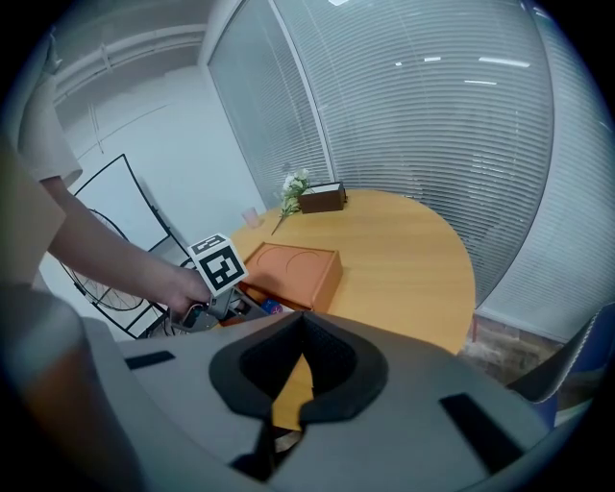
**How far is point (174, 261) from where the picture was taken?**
1397 mm.

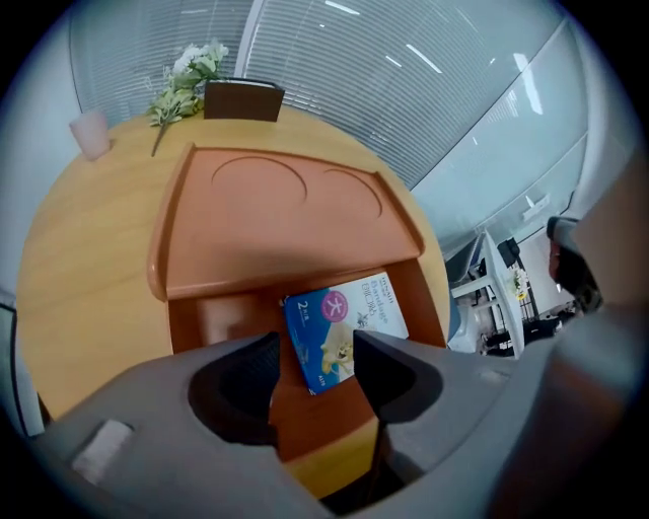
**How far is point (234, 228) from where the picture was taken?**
98 mm.

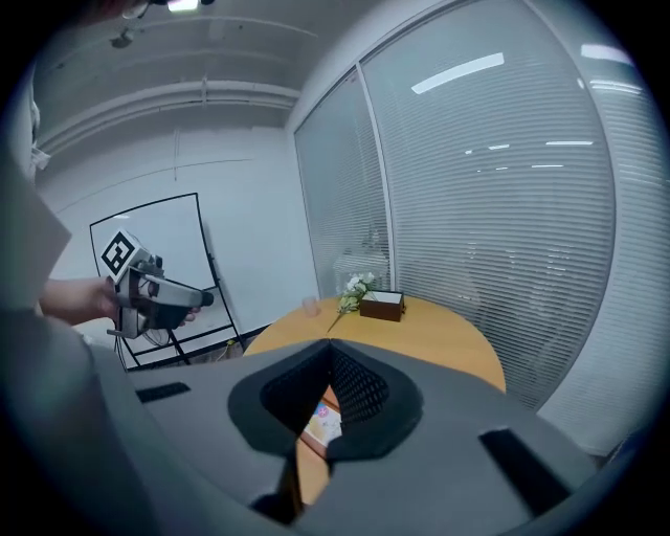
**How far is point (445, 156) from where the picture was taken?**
555 mm.

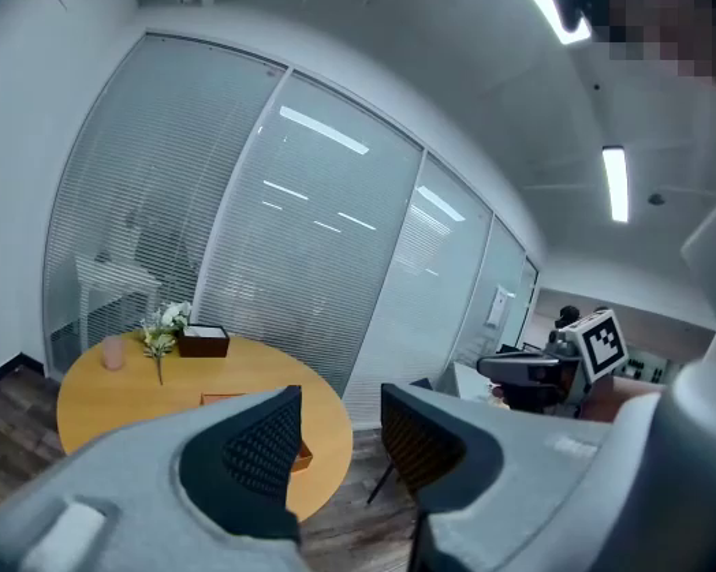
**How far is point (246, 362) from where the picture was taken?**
844 mm.

